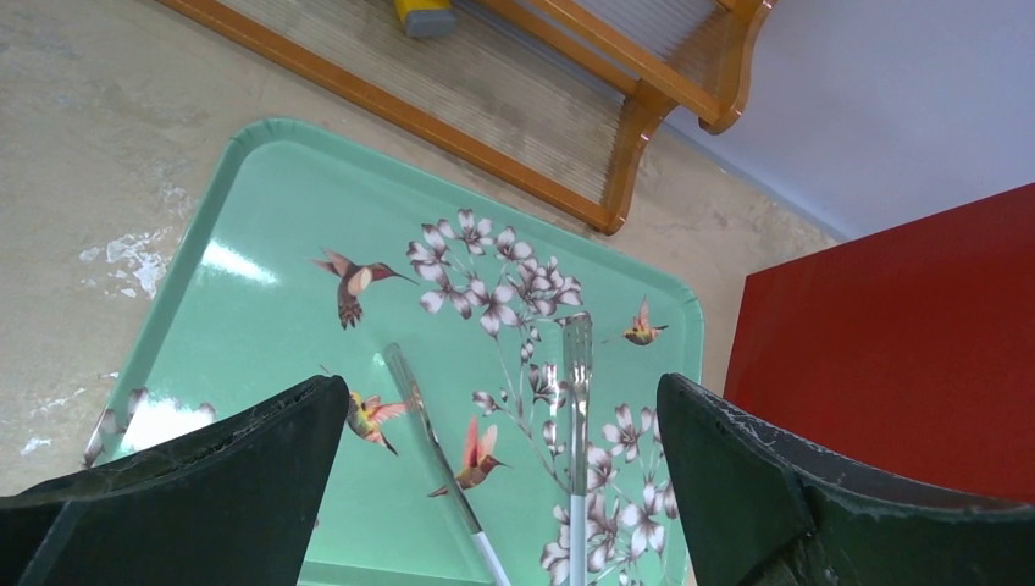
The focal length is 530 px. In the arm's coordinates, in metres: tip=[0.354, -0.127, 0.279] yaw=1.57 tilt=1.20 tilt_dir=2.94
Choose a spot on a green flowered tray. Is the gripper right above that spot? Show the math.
Green flowered tray: at (347, 256)
Going straight down, the gripper lands at: (342, 433)
Offset right in the picture: about -0.011 m
Offset up in the picture: about 0.130 m
Picture right, in the arm's axes = (cos(yaw), sin(yaw)) = (cos(1.57), sin(1.57)) = (0.001, 1.000)
Picture up, in the arm's axes = (-sin(yaw), cos(yaw)) = (-1.000, 0.001)
Move = offset right * picture right + offset up * picture up = -0.011 * (0.001, 1.000) + 0.130 * (-1.000, 0.001) = (-0.130, -0.011) m
Goal = tip + move = (0.354, -0.127) + (-0.130, -0.011) = (0.224, -0.138) m
Distance to move = sqrt((-0.130)^2 + (-0.011)^2) = 0.130 m
Lined up (within 0.02 m)? 0.130 >= 0.02, so no
